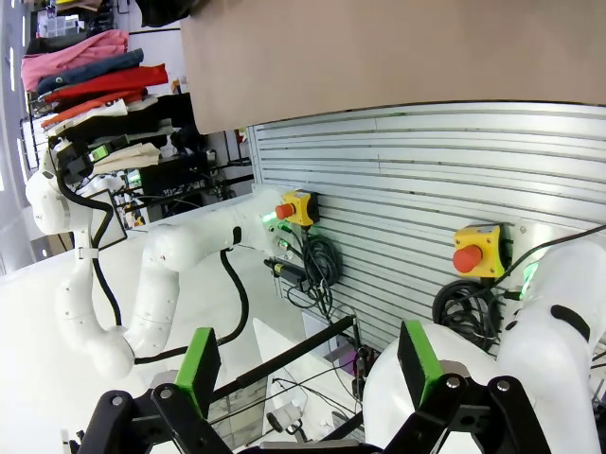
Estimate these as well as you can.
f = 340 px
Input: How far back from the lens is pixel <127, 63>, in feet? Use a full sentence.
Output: Along the camera's viewing axis, pixel <127, 63> is 5.3 feet out.
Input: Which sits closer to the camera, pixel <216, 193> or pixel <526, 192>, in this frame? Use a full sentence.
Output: Out of pixel <216, 193> and pixel <526, 192>, closest to the camera is pixel <526, 192>.
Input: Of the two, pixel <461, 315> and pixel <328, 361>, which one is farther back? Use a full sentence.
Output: Comparing how far pixel <461, 315> and pixel <328, 361> are from the camera, the farther is pixel <328, 361>.
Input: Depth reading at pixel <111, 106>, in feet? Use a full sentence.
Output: Pixel <111, 106> sits 5.3 feet from the camera.
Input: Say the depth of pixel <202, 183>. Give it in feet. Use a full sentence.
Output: Pixel <202, 183> appears at a camera distance of 11.2 feet.
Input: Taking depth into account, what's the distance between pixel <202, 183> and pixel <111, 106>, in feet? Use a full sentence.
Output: Pixel <202, 183> and pixel <111, 106> are 5.9 feet apart.
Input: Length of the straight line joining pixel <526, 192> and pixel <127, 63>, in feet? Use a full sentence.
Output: distance from pixel <526, 192> to pixel <127, 63> is roughly 6.6 feet
